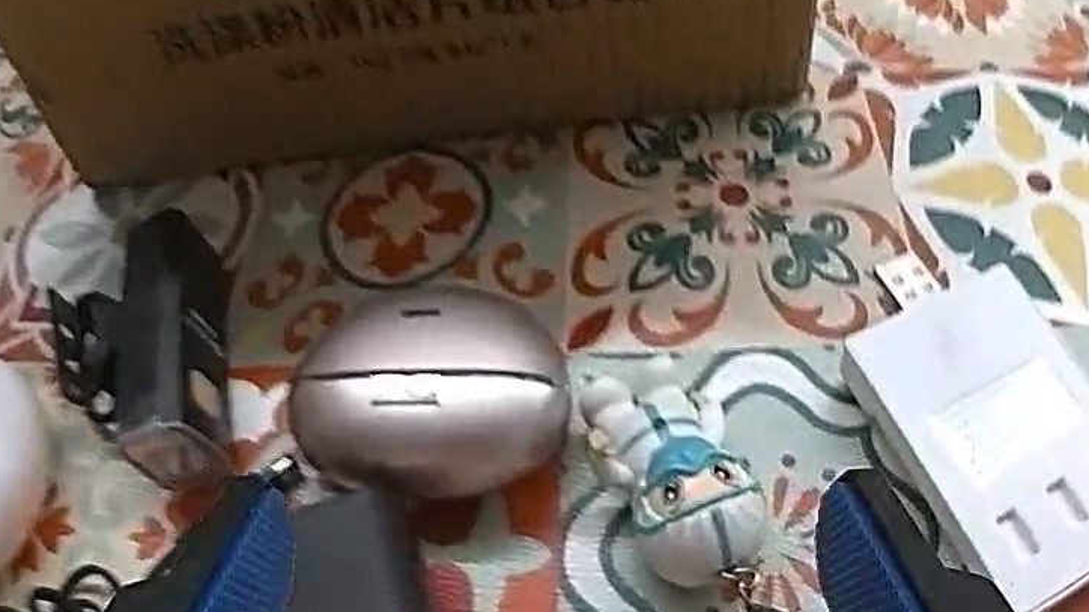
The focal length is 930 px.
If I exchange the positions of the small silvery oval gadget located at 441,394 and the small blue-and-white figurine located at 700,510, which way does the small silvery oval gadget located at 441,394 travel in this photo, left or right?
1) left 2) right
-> 2
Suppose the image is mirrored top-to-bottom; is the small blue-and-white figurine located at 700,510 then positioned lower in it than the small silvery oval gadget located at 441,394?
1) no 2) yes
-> 1
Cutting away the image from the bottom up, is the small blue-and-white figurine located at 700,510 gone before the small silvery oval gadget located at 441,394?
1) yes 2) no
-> 1
